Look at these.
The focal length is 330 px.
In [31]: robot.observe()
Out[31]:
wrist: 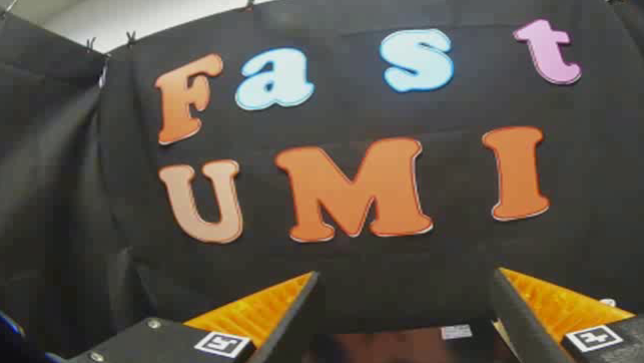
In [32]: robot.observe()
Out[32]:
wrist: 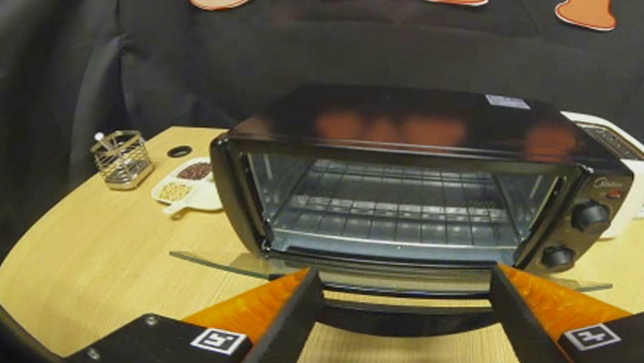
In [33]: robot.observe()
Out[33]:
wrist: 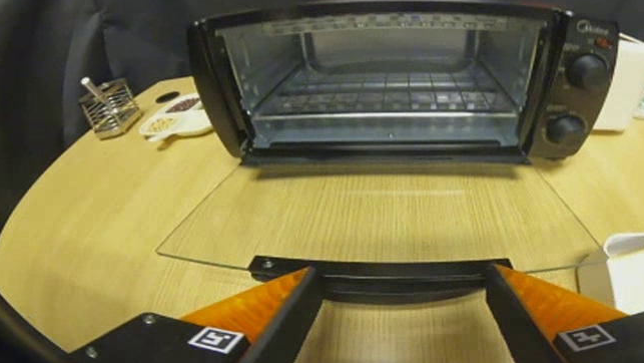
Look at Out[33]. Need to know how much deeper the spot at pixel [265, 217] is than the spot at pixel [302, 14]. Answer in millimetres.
Approximately 85 millimetres.
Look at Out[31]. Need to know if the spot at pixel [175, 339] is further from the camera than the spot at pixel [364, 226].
nope
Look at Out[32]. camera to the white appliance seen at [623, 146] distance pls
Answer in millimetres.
The camera is 320 millimetres from the white appliance seen at [623, 146].
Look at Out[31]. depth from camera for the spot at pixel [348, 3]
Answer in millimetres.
The camera is 887 millimetres from the spot at pixel [348, 3].
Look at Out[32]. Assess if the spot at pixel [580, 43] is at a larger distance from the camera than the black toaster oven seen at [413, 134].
yep
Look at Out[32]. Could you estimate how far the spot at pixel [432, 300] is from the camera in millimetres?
346 millimetres.
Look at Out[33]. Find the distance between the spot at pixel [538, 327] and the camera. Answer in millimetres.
79 millimetres, roughly.
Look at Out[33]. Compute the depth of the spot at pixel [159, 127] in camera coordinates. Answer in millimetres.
569 millimetres from the camera.
